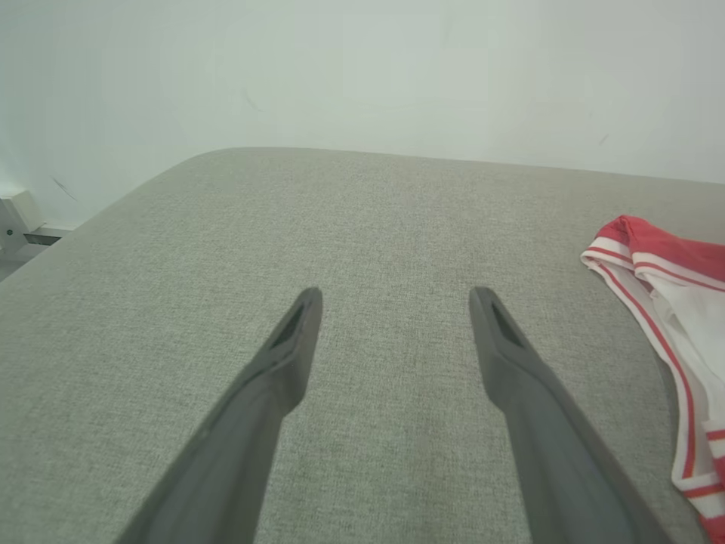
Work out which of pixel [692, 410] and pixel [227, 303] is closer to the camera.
The closer one is pixel [692, 410].
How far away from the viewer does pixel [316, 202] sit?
Estimated at 34.1 centimeters.
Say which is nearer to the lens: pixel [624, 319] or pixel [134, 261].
That would be pixel [624, 319].
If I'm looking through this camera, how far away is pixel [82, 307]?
About 25.1 centimeters.
